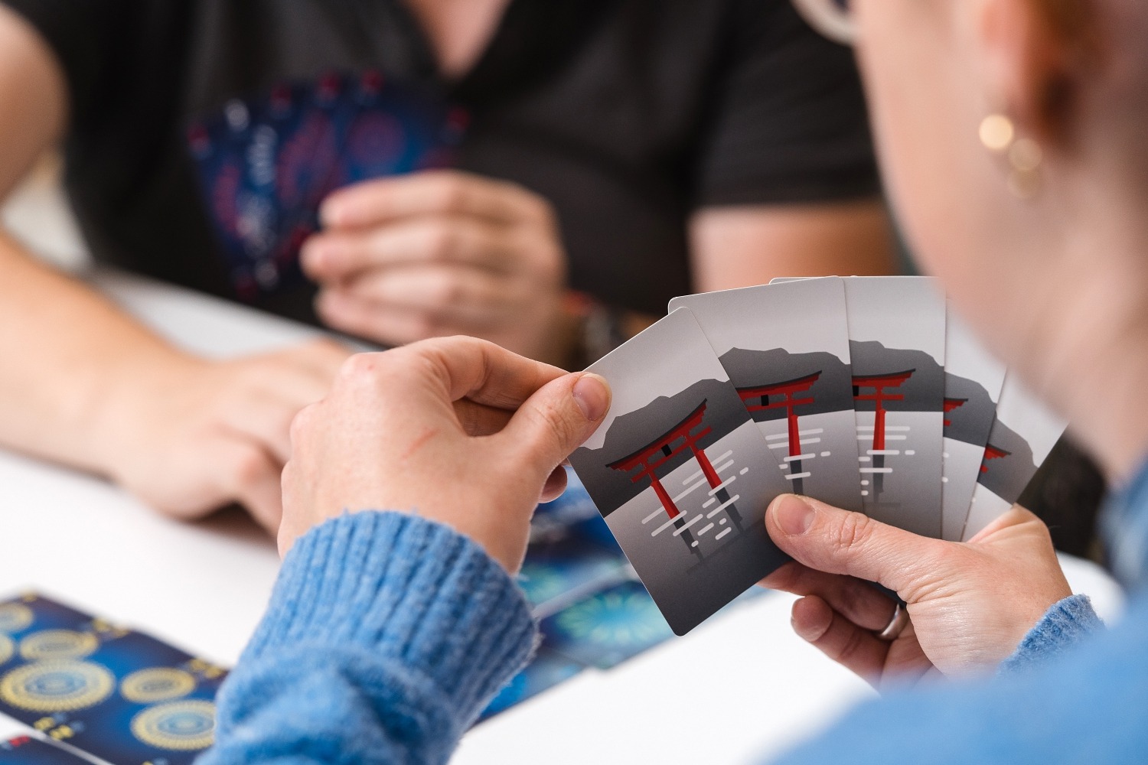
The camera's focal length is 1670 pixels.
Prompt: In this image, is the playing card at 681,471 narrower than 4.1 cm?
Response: no

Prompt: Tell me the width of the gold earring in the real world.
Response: 0.8 cm

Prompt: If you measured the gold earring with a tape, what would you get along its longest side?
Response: 2.3 cm

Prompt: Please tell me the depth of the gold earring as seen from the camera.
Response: 41.6 cm

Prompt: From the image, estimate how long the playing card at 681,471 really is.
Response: 9.2 cm

